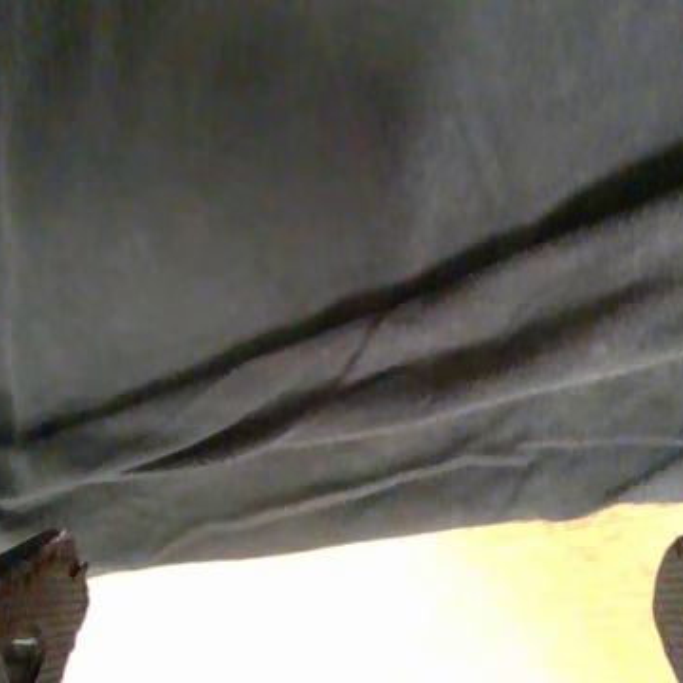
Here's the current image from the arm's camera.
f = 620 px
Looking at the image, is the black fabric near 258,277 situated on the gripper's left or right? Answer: left
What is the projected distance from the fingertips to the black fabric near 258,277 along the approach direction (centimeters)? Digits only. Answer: 14.0
